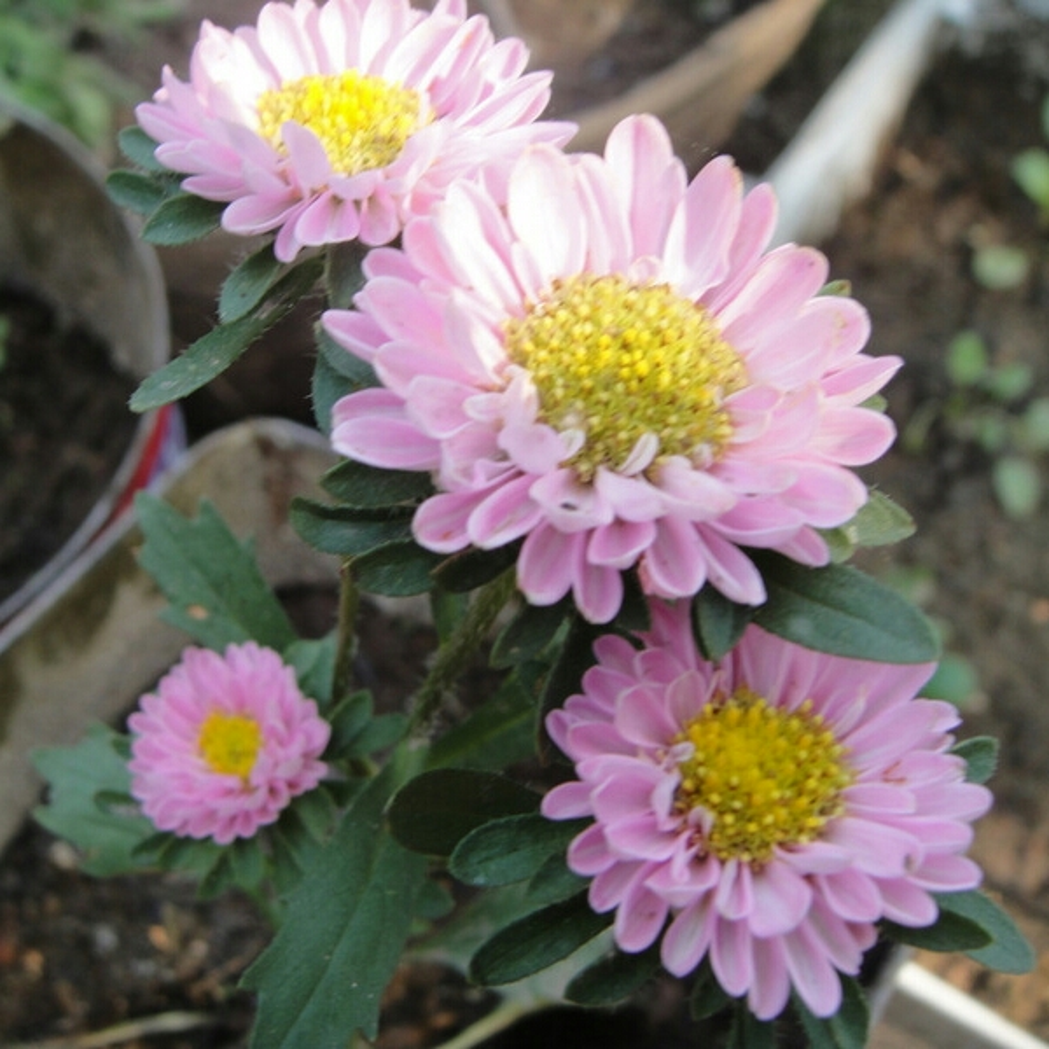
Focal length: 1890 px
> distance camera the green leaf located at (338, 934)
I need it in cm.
23.2 cm
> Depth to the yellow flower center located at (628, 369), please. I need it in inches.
7.8 in
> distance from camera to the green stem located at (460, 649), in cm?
22.0 cm
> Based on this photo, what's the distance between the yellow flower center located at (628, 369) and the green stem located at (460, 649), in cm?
4.2 cm
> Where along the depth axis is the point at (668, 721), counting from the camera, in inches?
8.0 in
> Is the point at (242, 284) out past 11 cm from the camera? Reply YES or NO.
YES
